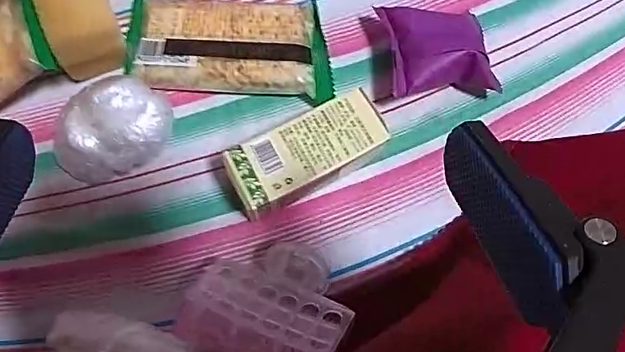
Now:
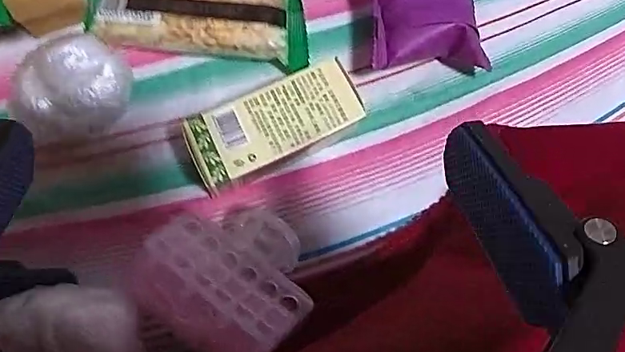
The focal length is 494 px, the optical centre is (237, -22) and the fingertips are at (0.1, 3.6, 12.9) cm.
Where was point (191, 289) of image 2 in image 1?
[239, 325]
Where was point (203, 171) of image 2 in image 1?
[244, 196]
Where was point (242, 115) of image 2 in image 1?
[278, 144]
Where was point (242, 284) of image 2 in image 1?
[285, 311]
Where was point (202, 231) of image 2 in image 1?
[237, 274]
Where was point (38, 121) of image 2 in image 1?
[85, 158]
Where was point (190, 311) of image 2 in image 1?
[243, 344]
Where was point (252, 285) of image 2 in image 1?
[295, 310]
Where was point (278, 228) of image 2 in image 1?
[305, 257]
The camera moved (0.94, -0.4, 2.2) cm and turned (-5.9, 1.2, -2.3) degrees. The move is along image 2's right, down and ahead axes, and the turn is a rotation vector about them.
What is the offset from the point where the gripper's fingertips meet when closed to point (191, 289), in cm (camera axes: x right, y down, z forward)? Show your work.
Match in image 1: (239, 325)
Lens distortion: too large to triangulate
Depth by eye ≈ 15.9 cm
Right of the camera ≈ -1.7 cm
Down from the camera ≈ 11.7 cm
Offset = (right, down, depth) - fingertips = (-1.7, 11.7, 15.9) - (0.1, 3.6, 12.9) = (-1.8, 8.1, 3.0) cm
Between the fingers? no
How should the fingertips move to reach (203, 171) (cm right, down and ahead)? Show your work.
Match in image 1: (244, 196)
Lens distortion: too large to triangulate
Depth by eye ≈ 18.6 cm
Right of the camera ≈ -1.3 cm
Down from the camera ≈ 7.7 cm
Offset = (right, down, depth) - fingertips = (-1.3, 7.7, 18.6) - (0.1, 3.6, 12.9) = (-1.4, 4.1, 5.7) cm
Between the fingers? no
